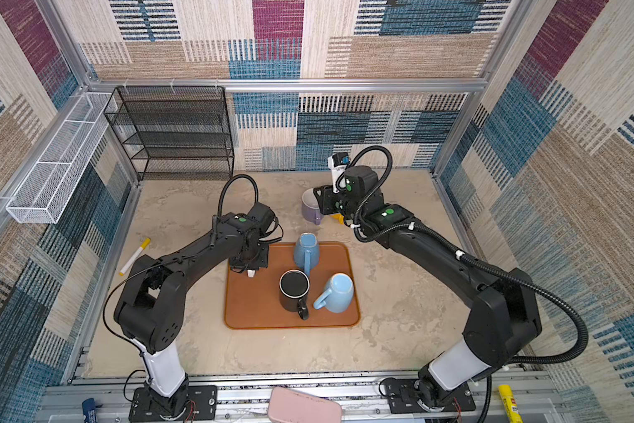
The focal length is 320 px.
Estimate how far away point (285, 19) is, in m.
0.832
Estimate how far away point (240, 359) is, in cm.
81.5
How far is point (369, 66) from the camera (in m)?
0.948
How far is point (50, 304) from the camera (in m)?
0.803
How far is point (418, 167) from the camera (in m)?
1.273
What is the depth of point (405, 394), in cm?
75.1
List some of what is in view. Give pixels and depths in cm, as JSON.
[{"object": "pink pouch", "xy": [292, 408], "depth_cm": 72.3}, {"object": "black mesh shelf rack", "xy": [139, 116], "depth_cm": 106.7}]
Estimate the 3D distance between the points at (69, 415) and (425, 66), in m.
1.315
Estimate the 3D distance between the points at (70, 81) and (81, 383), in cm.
82.2
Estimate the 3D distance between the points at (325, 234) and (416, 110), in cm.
52.3
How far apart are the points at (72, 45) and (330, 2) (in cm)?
69.6
